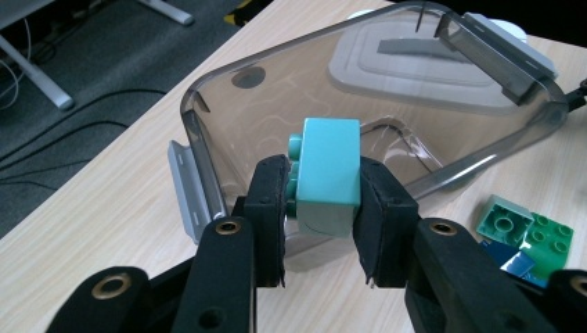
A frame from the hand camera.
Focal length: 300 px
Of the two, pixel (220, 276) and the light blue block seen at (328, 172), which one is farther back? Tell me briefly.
Probably the light blue block seen at (328, 172).
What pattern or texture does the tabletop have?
The tabletop has a pale, light wood-grain finish.
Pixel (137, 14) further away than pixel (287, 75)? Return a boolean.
true
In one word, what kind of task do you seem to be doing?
Sorting
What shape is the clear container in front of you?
Rectangular with rounded corners
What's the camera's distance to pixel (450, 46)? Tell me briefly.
Depth: 269 millimeters.
